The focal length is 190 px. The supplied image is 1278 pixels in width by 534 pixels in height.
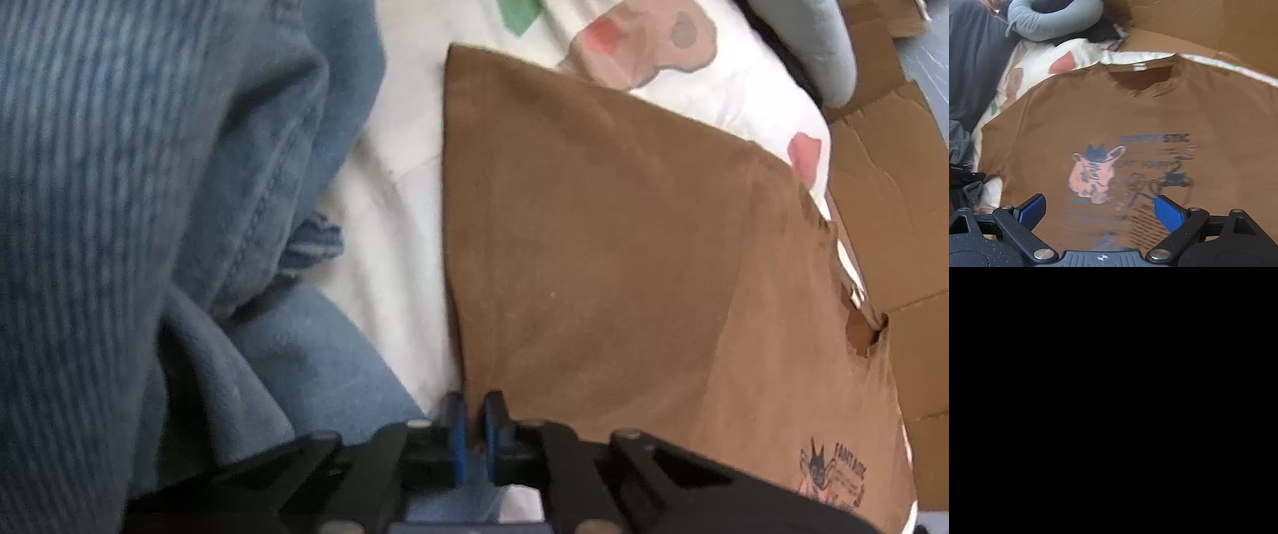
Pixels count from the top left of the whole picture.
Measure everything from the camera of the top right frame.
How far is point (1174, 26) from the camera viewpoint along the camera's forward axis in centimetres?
49.9

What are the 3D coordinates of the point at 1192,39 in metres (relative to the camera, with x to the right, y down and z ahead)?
(0.227, -0.274, 0.490)

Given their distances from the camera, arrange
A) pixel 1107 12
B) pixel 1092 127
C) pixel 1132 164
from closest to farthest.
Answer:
1. pixel 1132 164
2. pixel 1092 127
3. pixel 1107 12

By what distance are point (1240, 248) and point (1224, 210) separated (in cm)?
23.1

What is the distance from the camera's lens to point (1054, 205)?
0.326m

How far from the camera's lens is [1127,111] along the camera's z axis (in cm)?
37.8

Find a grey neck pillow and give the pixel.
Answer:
(1052, 17)

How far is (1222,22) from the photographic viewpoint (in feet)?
1.222

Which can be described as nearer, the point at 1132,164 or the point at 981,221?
the point at 981,221

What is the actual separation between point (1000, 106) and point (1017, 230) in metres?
0.569

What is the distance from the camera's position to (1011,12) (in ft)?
1.525

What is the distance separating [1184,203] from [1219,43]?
0.419m

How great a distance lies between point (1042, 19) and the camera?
459 mm

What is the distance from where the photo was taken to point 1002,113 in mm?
488

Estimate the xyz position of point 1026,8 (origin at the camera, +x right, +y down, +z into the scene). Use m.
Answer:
(-0.254, -0.390, 0.470)

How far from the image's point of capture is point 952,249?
0.041m

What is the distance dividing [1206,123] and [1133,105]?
143 mm

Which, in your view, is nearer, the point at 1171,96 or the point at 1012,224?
the point at 1012,224

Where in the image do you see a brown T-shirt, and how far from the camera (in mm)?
(1159, 109), 359 mm
